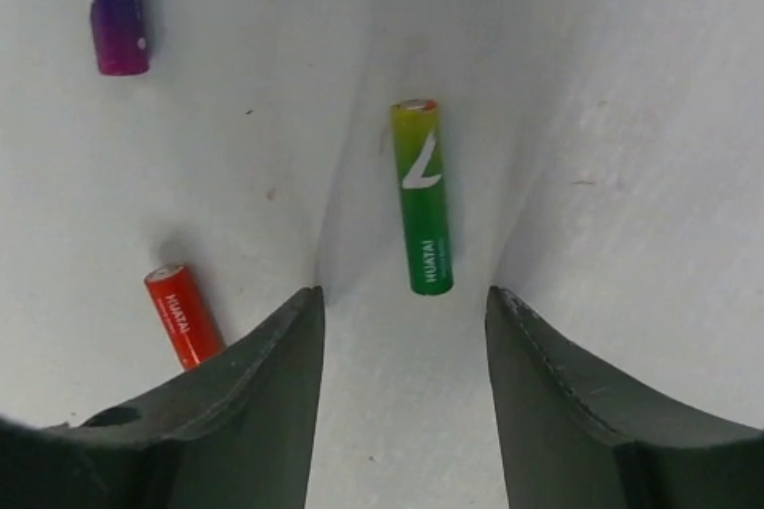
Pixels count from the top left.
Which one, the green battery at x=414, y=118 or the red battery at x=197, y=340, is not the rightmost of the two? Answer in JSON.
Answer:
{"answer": "the red battery"}
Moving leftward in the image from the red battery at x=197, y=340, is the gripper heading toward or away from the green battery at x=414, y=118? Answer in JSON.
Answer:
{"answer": "away from"}
